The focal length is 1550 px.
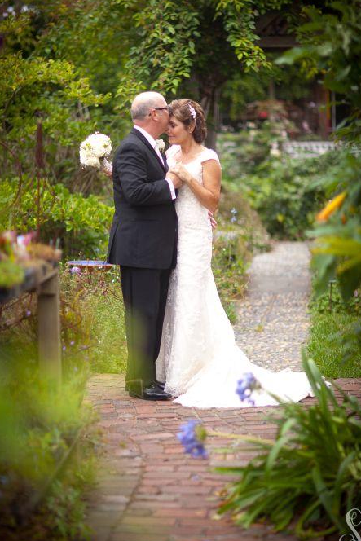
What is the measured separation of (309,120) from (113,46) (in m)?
20.4

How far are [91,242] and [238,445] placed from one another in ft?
32.3

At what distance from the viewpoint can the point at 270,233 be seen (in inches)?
1281

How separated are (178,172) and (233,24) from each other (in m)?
6.93

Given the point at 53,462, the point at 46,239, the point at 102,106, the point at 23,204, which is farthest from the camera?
the point at 102,106

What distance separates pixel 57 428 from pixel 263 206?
24987 millimetres

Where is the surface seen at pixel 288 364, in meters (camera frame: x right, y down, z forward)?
(0.92, 0.80, 13.24)

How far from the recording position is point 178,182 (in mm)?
11020

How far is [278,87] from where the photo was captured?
39676 mm

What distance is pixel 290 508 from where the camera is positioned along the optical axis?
6.84 meters

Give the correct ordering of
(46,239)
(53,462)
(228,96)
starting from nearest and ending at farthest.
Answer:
(53,462), (46,239), (228,96)

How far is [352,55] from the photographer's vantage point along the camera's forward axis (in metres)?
7.33

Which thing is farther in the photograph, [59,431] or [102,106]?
[102,106]

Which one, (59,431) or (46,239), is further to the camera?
(46,239)

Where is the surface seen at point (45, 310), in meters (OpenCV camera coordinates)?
(-0.68, 0.20, 7.82)

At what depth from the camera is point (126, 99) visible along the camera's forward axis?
17.8m

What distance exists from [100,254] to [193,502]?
10366mm

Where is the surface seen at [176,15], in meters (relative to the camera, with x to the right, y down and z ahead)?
(-0.05, -2.91, 17.73)

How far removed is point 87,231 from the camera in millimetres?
18381

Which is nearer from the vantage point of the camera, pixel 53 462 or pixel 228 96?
pixel 53 462

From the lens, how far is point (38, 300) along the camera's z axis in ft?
25.8

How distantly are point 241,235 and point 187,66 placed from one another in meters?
6.07

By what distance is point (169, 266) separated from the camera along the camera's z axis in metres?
10.9
